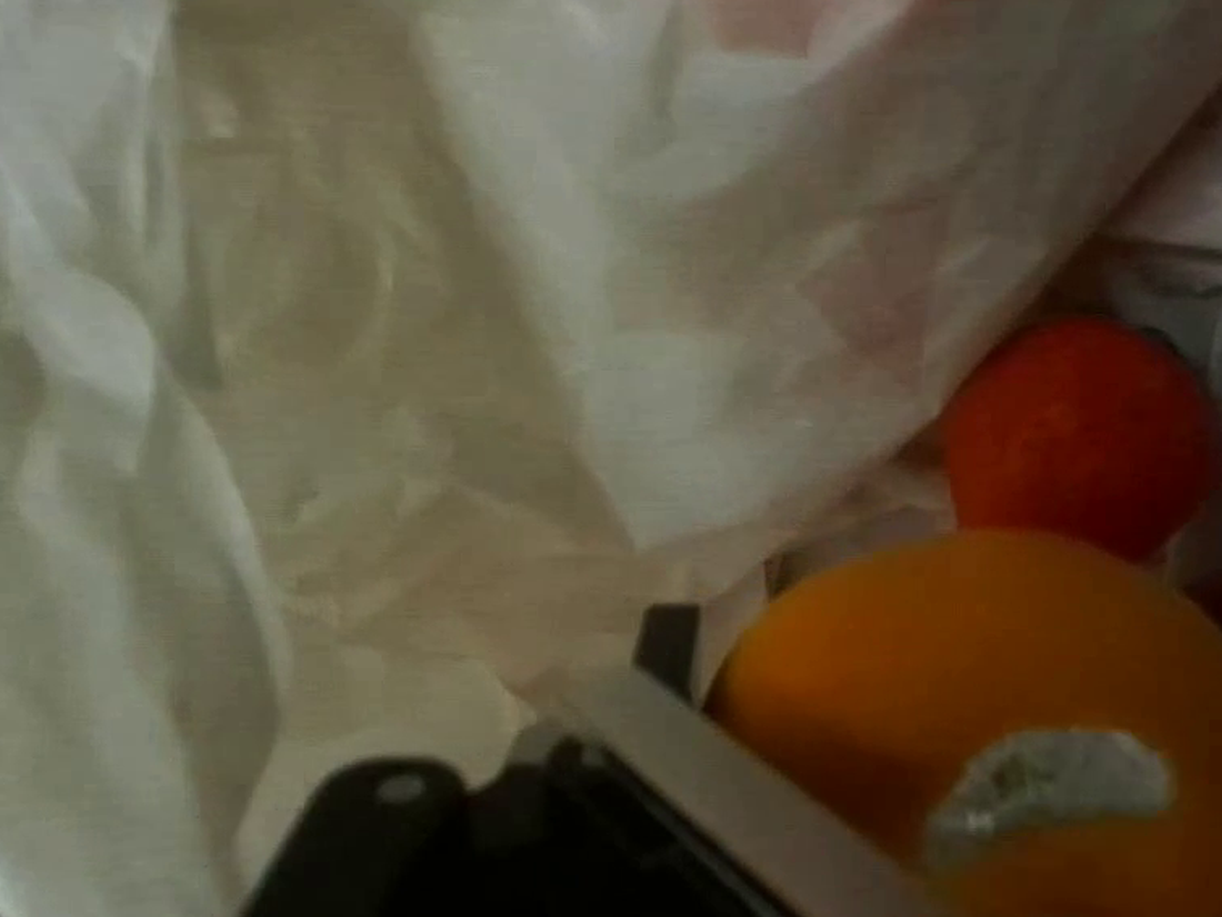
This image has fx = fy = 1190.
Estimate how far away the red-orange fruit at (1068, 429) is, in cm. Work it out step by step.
Real size ≈ 4.6 cm
Opposite edges: (947, 405), (1218, 459)
Size in the image = √((1218 − 947)² + (459 − 405)²) = 276 px
Distance from the camera = focal length × real size ÷ size in the image = 1190 × 4.6 ÷ 276 = 19.8 cm
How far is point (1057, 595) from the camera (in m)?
0.13
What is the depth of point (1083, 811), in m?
0.12
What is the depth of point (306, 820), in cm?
10.2
